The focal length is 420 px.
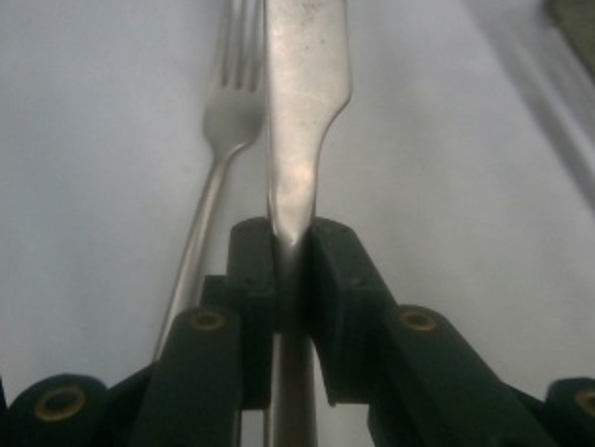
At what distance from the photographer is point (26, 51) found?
16.9cm

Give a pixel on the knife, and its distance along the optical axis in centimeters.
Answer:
(305,106), 9.8 centimeters

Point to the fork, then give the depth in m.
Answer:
(229,135), 0.162 m

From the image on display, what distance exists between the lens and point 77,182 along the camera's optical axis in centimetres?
15.7

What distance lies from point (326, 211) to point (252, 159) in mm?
35

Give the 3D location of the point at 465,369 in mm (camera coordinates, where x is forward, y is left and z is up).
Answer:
(61, -23, -20)

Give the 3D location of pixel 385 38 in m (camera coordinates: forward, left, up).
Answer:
(0.174, -0.035, 0.074)

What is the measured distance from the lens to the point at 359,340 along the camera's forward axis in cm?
7.5

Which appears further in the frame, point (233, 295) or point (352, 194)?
point (352, 194)

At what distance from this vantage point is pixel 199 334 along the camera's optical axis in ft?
0.210

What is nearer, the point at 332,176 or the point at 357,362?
the point at 357,362

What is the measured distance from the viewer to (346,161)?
16.2 cm

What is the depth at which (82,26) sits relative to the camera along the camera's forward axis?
0.172 metres

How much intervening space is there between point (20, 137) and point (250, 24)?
4.13 inches

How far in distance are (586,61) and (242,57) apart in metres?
0.128

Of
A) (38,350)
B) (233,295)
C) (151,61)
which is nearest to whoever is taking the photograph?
(233,295)

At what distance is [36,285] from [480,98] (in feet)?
0.599

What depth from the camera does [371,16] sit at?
176 mm

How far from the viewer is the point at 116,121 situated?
0.163m
